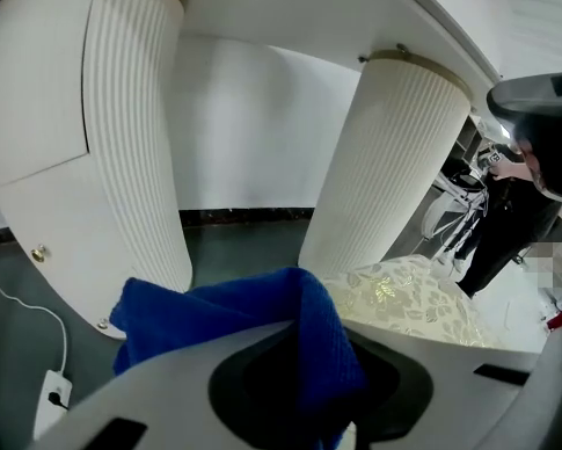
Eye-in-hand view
The spot at column 209, row 138 closer than 20 cm to the lens? Answer yes or no. Answer: No.
Say the depth of the fluted pedestal at column 391, row 166. Round it. Answer: ~32 cm.
40 cm — is the spot at column 314, row 190 closer than that to the camera? Answer yes or no. Answer: No.
What depth does the camera see the spot at column 396, row 350 at? Round it. Answer: ~6 cm.
